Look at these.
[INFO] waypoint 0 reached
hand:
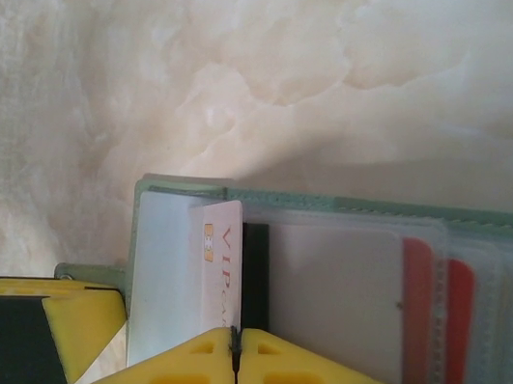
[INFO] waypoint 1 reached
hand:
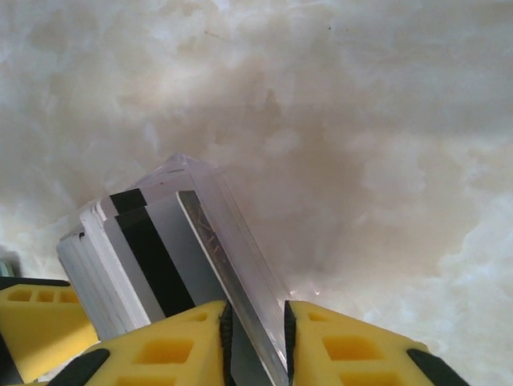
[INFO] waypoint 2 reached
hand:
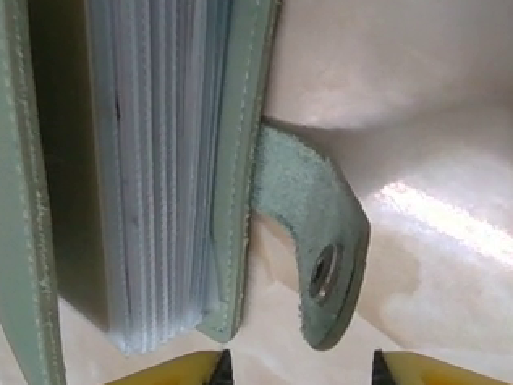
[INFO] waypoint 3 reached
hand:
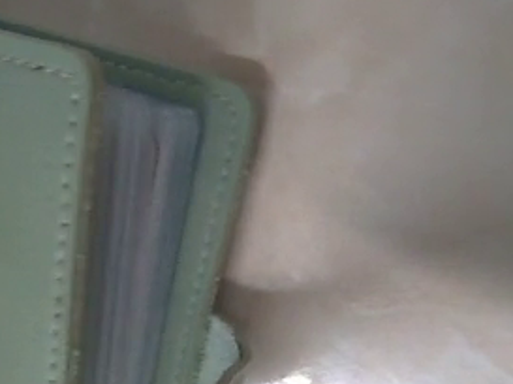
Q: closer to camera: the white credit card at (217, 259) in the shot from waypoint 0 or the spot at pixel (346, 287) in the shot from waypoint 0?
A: The spot at pixel (346, 287) in the shot from waypoint 0
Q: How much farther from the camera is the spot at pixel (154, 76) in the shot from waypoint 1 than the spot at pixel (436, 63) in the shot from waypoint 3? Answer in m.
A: 0.064 m
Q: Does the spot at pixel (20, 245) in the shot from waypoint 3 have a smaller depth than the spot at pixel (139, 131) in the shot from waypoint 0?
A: Yep
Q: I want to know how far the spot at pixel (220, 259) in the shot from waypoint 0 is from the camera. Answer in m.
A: 0.104 m
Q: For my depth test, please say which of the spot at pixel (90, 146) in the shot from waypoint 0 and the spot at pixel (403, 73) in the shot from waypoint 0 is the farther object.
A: The spot at pixel (90, 146) in the shot from waypoint 0
